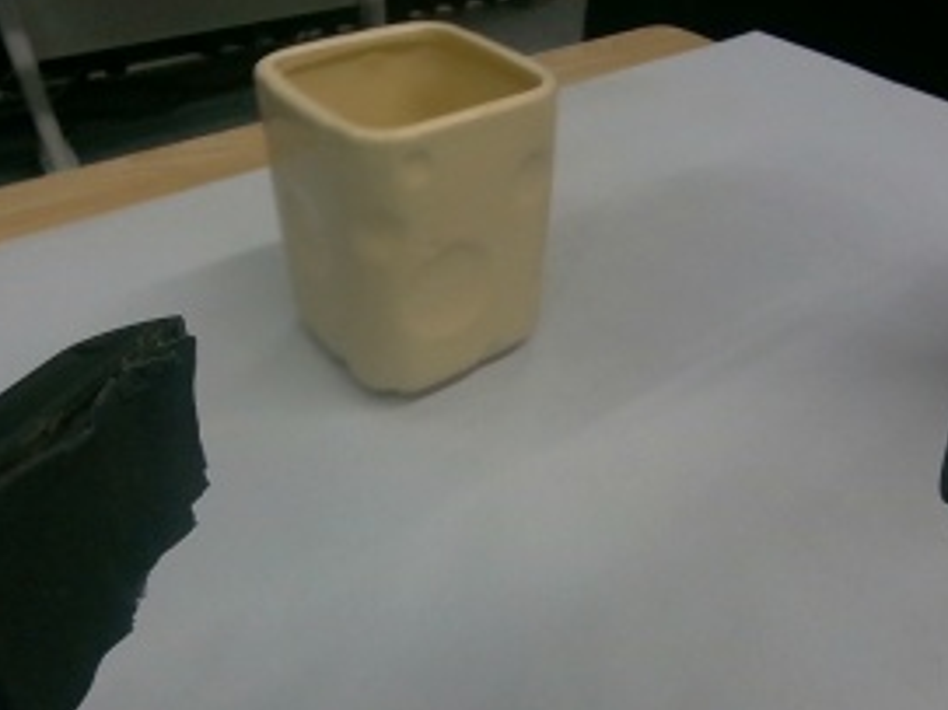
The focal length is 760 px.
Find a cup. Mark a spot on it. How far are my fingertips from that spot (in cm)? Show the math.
Where the fingertips would meet: at (565, 373), depth: about 11.4 cm
Cup: at (393, 288), depth: about 25.0 cm
Forward = object depth - fingertip depth = 25.0 - 11.4 = 13.6 cm
Right of the fingertips: about -4.5 cm
Down from the fingertips: about -1.9 cm
Straight-line distance = sqrt(forward^2 + right^2 + down^2) = sqrt(13.6^2 + (-4.5)^2 + (-1.9)^2) = 14.5 cm
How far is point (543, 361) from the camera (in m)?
0.311
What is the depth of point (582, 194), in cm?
41.6
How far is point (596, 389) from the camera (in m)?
0.299
